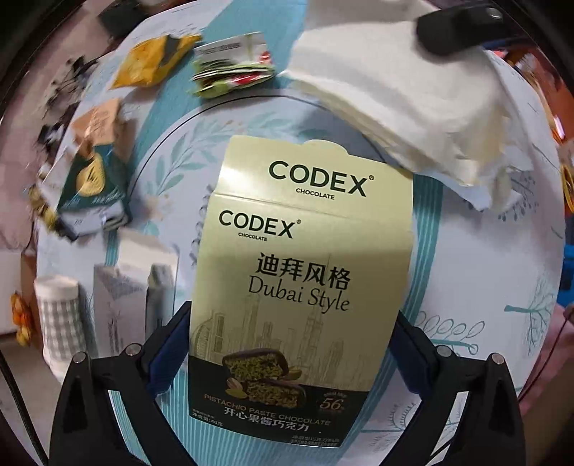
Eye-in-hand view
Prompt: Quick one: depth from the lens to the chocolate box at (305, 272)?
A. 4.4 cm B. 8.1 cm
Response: B.

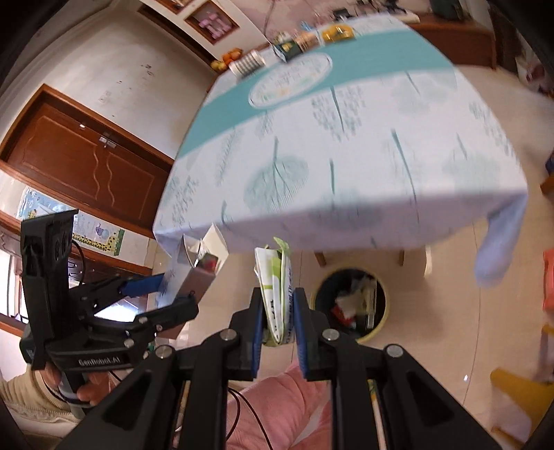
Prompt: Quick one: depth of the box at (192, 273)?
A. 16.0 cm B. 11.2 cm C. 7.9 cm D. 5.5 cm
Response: A.

